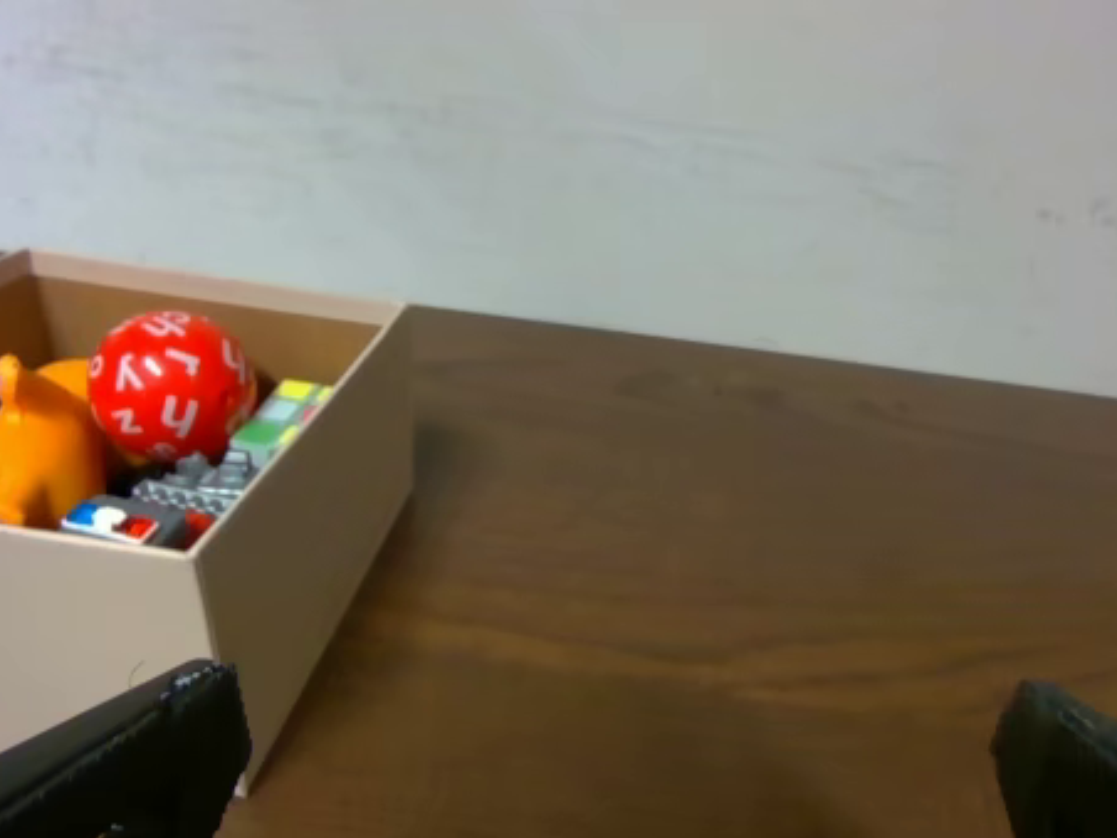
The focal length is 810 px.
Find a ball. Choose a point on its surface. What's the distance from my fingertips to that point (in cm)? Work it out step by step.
Where the fingertips would meet: pixel (611, 736), depth ≈ 9.5 cm
Ball: pixel (171, 381), depth ≈ 31.3 cm
Forward = object depth - fingertip depth = 31.3 - 9.5 = 21.8 cm
Right of the fingertips ≈ -17.3 cm
Down from the fingertips ≈ -5.8 cm
Distance = √(forward² + right² + down²) = √(21.8² + (-17.3)² + (-5.8)²) = 28.4 cm
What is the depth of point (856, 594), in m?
0.384
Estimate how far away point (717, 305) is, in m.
0.605
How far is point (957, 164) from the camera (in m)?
0.543
